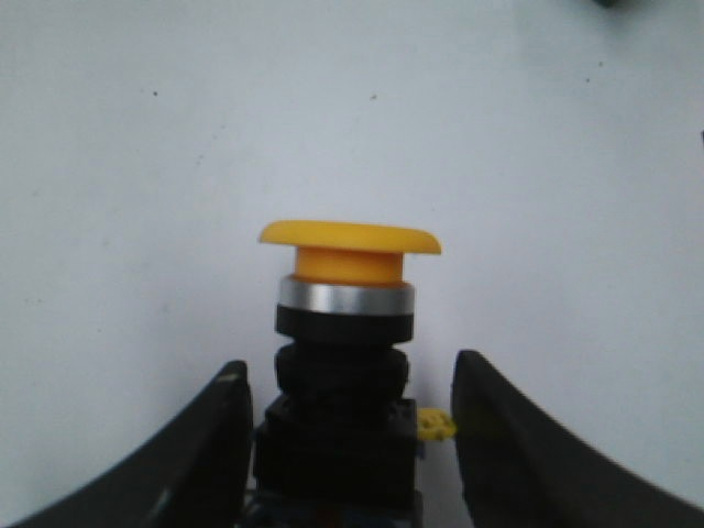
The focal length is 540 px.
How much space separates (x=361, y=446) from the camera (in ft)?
0.329

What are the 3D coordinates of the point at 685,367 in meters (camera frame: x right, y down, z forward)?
(0.114, 0.040, 0.185)

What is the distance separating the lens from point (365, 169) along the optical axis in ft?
0.584

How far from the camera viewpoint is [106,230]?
167 mm

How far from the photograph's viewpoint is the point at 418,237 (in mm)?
104

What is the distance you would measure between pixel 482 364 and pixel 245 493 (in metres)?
0.052

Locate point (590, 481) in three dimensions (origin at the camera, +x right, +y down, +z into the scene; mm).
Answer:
(30, 29, 69)

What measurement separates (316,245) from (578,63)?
0.137m

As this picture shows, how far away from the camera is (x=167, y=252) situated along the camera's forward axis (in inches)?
6.65

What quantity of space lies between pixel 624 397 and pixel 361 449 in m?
0.122

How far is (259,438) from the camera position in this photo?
10.4 centimetres

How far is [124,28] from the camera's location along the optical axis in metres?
0.171

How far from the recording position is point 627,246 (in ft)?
0.611

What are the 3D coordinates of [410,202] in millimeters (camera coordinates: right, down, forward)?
(21, -16, 179)

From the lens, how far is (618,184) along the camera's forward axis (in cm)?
18.7

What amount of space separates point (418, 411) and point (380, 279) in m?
0.036

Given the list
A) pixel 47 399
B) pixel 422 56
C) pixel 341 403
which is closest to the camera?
pixel 341 403

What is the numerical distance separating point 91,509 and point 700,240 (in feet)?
0.654

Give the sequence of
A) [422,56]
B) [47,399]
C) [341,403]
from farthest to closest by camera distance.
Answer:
[422,56], [47,399], [341,403]

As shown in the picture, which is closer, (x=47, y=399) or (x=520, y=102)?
(x=47, y=399)

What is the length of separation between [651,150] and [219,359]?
162mm

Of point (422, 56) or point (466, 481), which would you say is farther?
point (422, 56)

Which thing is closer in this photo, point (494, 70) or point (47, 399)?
point (47, 399)
